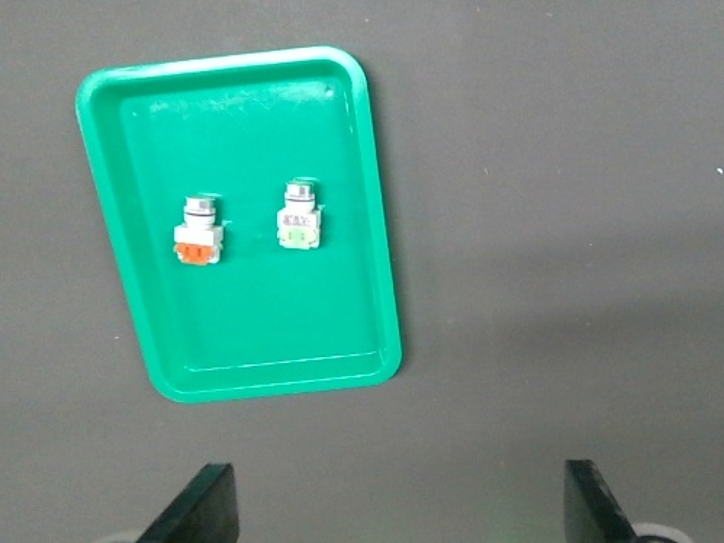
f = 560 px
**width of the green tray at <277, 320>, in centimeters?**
Around 26.5 cm

